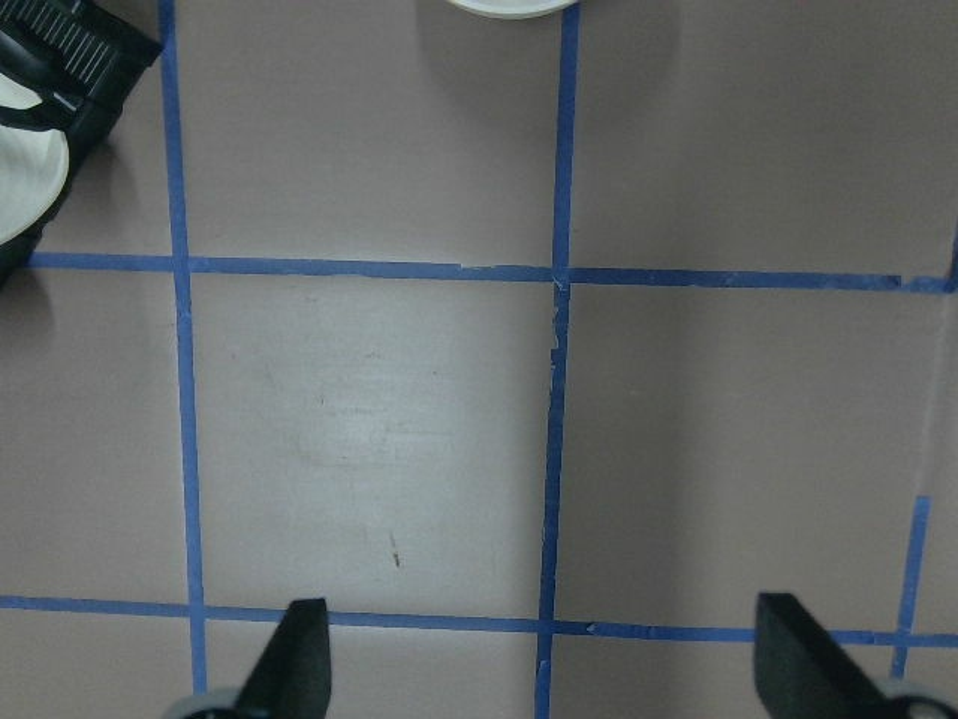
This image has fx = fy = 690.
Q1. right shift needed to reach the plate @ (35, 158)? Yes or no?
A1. No

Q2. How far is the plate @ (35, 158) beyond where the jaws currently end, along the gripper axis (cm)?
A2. Approx. 25 cm

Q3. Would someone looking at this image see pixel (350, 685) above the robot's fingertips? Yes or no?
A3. No

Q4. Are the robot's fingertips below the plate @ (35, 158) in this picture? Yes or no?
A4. Yes

